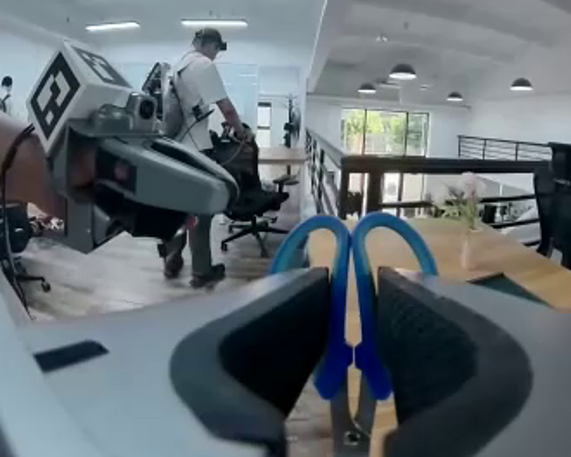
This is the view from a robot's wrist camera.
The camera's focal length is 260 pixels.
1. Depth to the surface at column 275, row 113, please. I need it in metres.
5.23 meters
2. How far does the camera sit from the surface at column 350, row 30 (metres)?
4.31 meters
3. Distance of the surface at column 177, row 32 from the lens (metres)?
4.62 meters
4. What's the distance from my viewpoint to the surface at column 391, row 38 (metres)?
4.21 meters
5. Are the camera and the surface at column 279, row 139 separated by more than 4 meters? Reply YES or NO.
YES
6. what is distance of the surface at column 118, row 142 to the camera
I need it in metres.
0.19 meters
